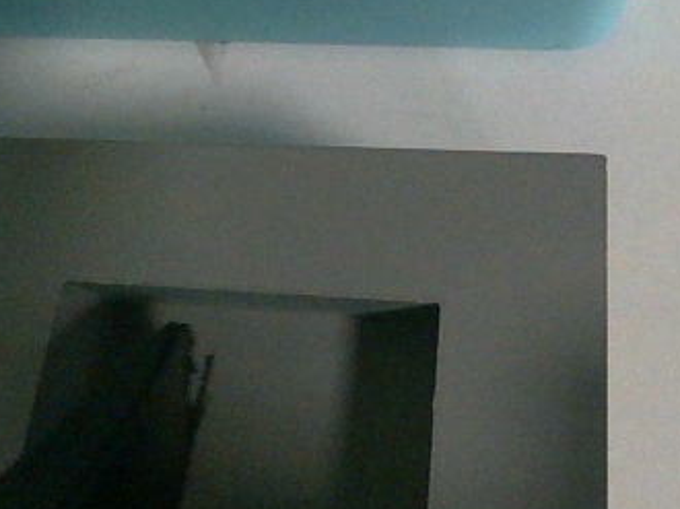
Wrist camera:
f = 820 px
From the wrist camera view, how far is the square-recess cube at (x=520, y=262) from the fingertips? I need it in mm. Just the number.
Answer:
11
